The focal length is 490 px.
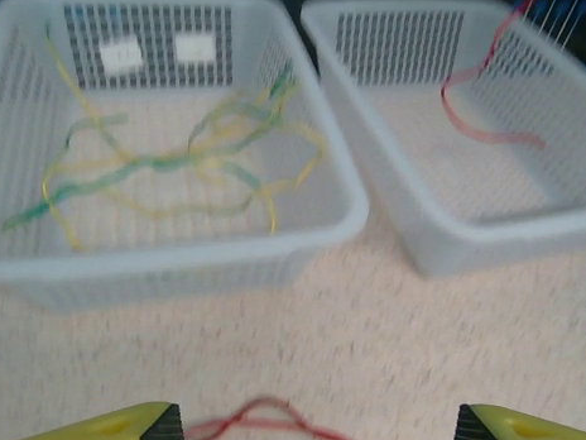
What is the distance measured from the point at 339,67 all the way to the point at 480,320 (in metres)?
0.253

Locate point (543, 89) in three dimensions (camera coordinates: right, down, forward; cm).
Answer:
(27.1, -14.1, 52.6)

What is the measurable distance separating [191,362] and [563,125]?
0.434 m

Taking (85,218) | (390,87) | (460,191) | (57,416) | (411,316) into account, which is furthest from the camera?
(390,87)

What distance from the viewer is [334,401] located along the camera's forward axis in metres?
0.341

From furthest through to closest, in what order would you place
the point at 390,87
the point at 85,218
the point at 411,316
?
the point at 390,87 → the point at 85,218 → the point at 411,316

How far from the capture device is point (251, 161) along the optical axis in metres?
0.498

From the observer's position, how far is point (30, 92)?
1.467ft

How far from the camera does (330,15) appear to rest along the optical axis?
1.769ft

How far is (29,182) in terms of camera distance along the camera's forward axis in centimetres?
39.1

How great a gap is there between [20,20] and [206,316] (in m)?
0.325

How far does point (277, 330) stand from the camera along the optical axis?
0.375 meters

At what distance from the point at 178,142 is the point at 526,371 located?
1.248 ft

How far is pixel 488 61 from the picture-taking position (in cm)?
59.7

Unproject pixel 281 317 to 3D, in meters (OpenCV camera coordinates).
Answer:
(-0.009, 0.077, 0.384)

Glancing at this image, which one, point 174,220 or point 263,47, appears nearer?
point 174,220

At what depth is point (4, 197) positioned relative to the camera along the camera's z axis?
0.345 meters

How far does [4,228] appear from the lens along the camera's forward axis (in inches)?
13.01

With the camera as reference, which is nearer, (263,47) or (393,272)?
(393,272)

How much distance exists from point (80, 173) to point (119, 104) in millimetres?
111

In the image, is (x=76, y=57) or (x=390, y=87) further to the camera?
(x=390, y=87)

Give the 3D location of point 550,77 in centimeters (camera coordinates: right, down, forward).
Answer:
(27.4, -15.1, 52.0)

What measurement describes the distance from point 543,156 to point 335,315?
1.011 ft
